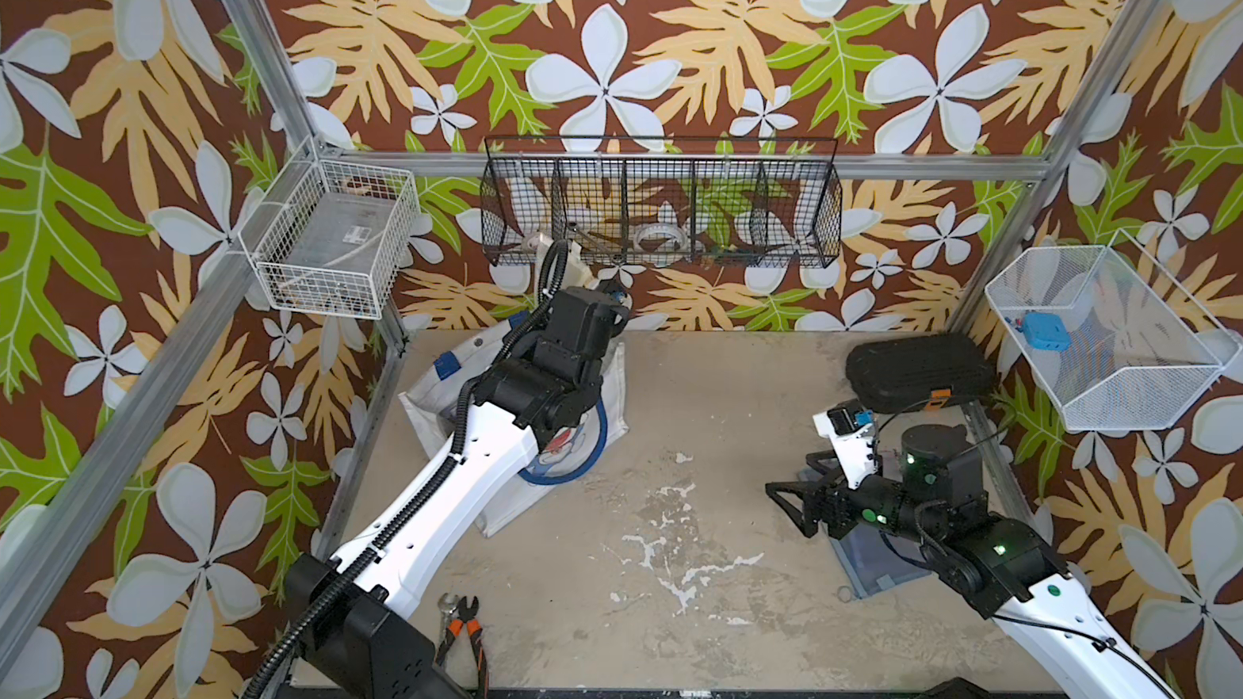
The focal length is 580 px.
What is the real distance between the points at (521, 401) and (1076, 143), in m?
0.969
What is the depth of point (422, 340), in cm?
124.8
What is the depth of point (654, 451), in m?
1.048
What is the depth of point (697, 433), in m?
1.078
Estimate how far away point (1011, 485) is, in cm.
106.6
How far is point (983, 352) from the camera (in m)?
1.171
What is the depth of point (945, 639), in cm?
85.4
